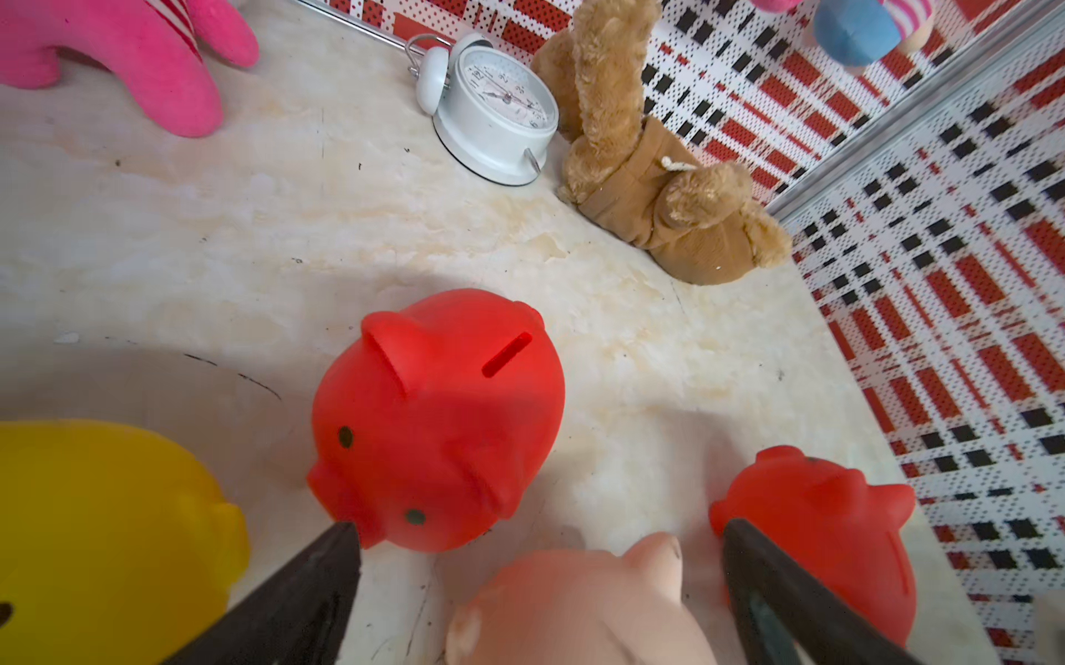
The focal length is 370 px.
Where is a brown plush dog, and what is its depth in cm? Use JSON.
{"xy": [682, 209], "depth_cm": 31.6}
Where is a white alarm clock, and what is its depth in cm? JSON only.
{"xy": [490, 105], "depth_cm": 32.5}
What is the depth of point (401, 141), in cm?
32.4
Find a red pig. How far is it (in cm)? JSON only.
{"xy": [441, 398], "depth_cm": 13.2}
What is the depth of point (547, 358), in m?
0.170
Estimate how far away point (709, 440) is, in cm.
34.4
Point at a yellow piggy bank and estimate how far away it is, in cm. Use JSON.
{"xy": [123, 536], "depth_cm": 9.4}
